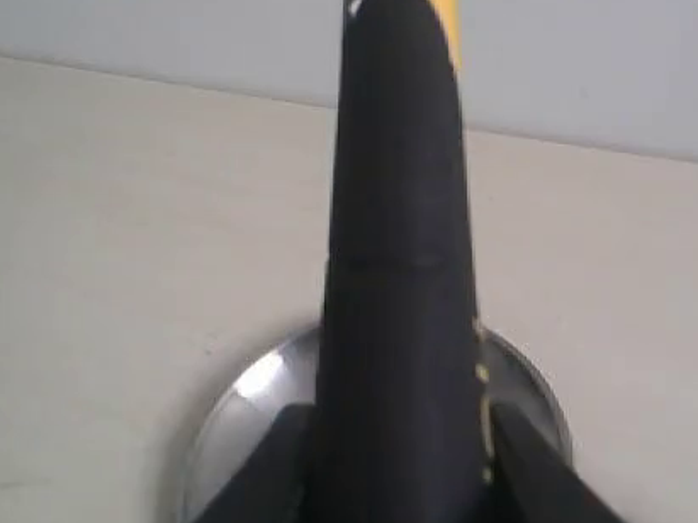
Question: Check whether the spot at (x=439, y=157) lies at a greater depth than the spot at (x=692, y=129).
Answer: No.

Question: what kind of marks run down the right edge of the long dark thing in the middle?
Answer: small yellowish specks

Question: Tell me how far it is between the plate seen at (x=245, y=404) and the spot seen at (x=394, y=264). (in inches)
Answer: 15.1 inches.

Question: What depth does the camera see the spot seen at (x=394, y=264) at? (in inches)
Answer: 3.9 inches.

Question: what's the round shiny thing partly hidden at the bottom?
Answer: It's a metal dish, like a plate or shallow bowl.

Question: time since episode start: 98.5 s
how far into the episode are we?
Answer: We're 98.5 s into the episode.

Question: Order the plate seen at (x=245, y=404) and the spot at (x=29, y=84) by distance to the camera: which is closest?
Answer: The plate seen at (x=245, y=404).

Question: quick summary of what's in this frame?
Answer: A long black object fills the middle of the view, blocking part of a round silver metal dish on a pale surface, with a bit of yellow at the top.

